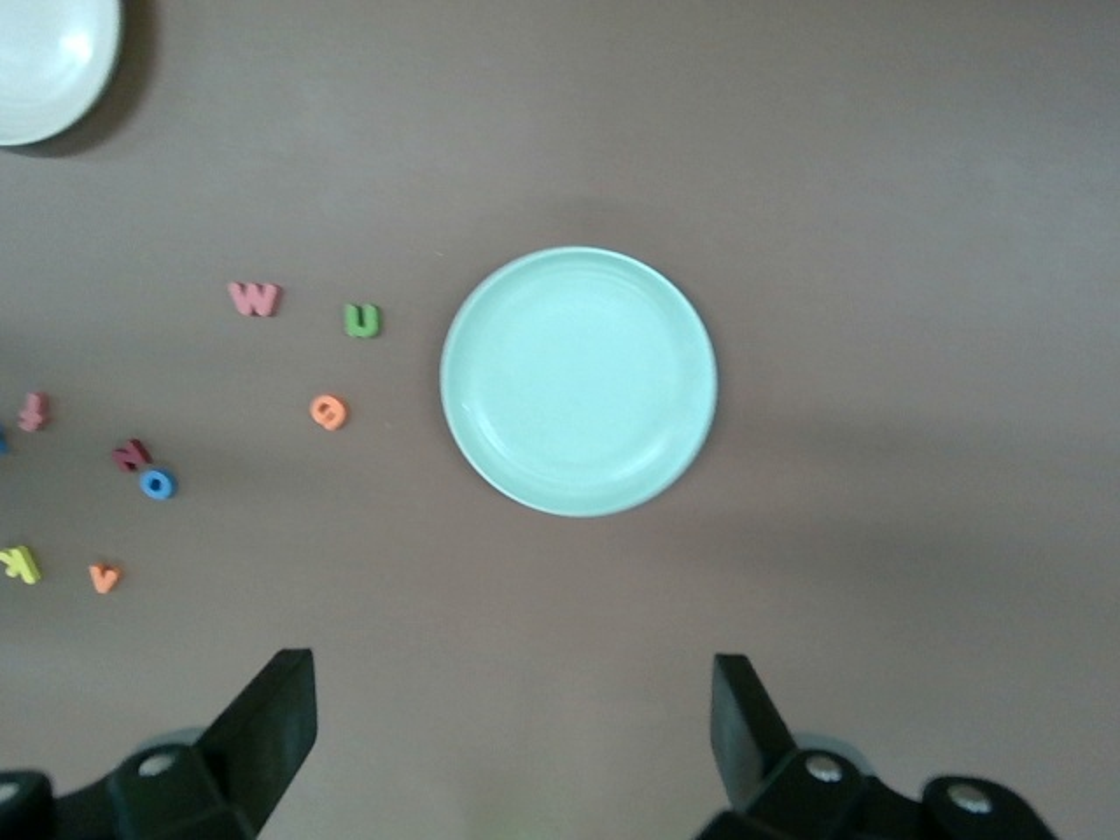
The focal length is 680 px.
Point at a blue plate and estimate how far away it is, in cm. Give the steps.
Pixel: (578, 371)
Endpoints: (441, 381), (716, 381)
Size in the image = 716 − 441 = 275 px
Physical size ≈ 19.9 cm
Distance = focal length × physical size ÷ size in the image = 680 × 19.9 ÷ 275 = 49.2 cm
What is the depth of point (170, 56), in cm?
48.3
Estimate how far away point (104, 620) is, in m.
0.60
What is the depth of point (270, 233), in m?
0.51
